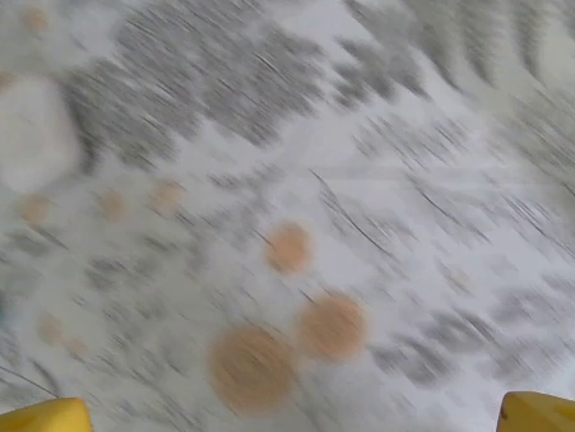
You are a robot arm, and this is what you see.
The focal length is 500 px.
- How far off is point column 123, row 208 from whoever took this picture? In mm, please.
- It's 244 millimetres away.
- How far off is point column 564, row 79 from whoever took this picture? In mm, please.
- It's 199 millimetres away.
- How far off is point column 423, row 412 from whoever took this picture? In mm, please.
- It's 197 millimetres away.
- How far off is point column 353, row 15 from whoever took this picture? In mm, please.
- It's 226 millimetres away.
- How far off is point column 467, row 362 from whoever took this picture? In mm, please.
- It's 195 millimetres away.
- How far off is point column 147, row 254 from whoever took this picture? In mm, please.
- It's 238 millimetres away.
